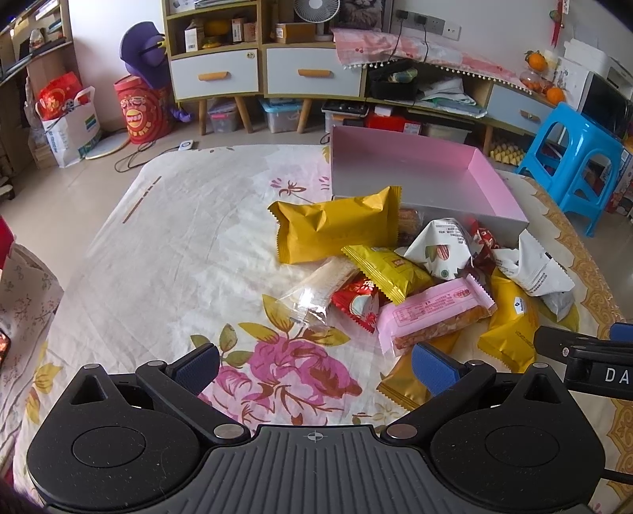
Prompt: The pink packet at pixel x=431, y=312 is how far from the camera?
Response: Around 22.2 centimeters

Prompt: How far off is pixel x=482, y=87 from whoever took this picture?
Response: Around 92.8 centimeters

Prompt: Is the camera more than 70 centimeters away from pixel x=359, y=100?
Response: Yes

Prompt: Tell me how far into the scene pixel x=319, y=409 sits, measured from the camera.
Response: Around 21.0 centimeters

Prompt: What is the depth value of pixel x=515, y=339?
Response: Around 20.0 centimeters

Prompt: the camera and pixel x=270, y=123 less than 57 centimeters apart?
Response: No

